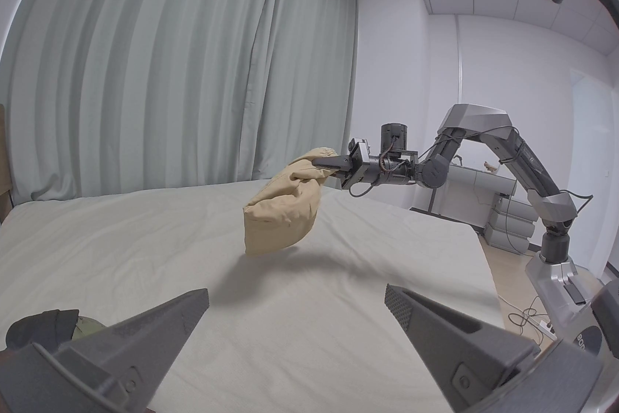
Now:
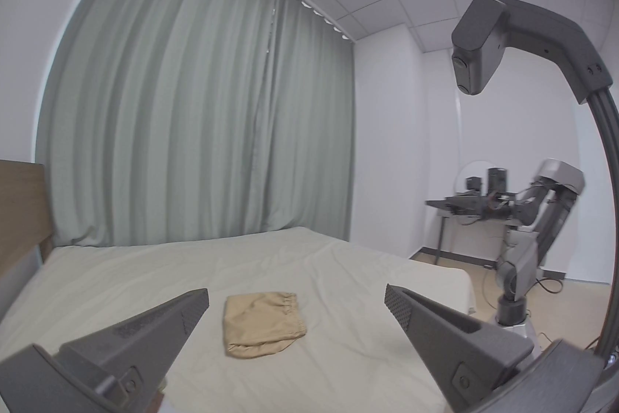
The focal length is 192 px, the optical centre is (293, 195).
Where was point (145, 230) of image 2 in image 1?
[118, 174]
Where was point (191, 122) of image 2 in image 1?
[178, 47]
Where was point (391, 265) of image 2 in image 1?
[401, 215]
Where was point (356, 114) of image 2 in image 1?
[356, 65]
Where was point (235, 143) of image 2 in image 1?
[227, 76]
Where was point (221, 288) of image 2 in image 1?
[215, 235]
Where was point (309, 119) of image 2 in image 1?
[309, 61]
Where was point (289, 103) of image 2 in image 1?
[289, 39]
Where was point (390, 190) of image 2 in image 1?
hidden
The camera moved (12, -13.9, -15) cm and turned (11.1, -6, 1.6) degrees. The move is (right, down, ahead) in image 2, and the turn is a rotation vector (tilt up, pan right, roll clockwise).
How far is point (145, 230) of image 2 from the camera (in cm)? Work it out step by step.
In image 1: (118, 174)
Lens distortion: too large to triangulate
Depth by eye ≈ 101.6 cm
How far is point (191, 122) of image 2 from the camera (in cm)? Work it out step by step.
In image 1: (178, 47)
Lens distortion: too large to triangulate
Depth by eye ≈ 114.4 cm
